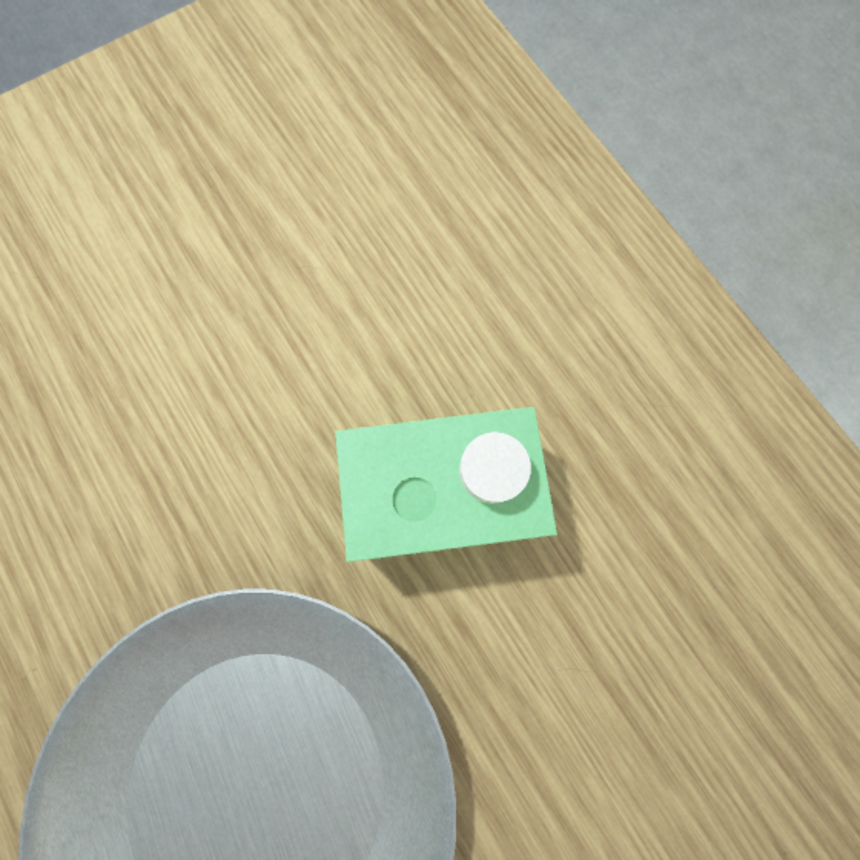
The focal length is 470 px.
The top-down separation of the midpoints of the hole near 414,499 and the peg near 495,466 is 4.0 centimeters.
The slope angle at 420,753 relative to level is 28°.
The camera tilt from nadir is 12°.
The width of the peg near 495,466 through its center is 3.2 centimeters.
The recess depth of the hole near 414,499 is 0.4 centimeters.
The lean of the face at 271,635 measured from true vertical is 68°.
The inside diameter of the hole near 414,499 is 2.2 centimeters.
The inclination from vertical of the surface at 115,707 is 64°.
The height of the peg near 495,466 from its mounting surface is 1.6 centimeters.
